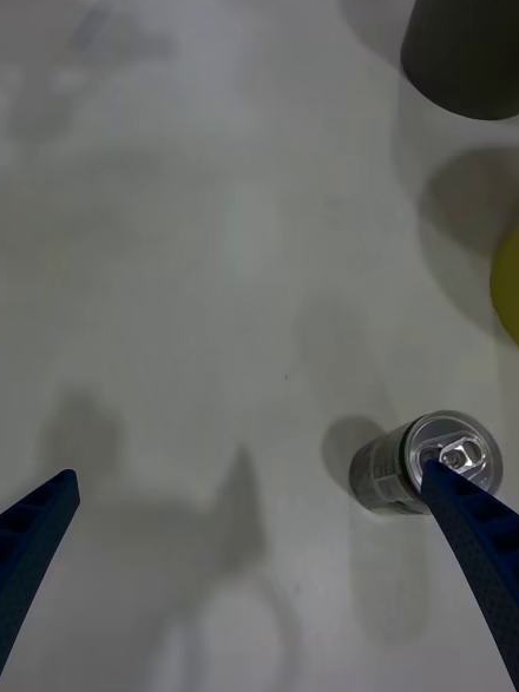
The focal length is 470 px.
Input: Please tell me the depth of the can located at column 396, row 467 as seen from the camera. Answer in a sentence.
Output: Measured from the camera, the can located at column 396, row 467 is 9.7 inches away.
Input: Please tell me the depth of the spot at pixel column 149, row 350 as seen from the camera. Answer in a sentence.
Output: Measured from the camera, the spot at pixel column 149, row 350 is 13.3 inches away.
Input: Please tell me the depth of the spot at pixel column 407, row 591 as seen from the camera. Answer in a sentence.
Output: Measured from the camera, the spot at pixel column 407, row 591 is 12.1 inches away.
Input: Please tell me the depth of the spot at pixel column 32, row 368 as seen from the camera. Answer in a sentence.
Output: Measured from the camera, the spot at pixel column 32, row 368 is 12.7 inches away.
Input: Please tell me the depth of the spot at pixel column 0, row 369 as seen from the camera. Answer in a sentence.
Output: Measured from the camera, the spot at pixel column 0, row 369 is 12.6 inches away.
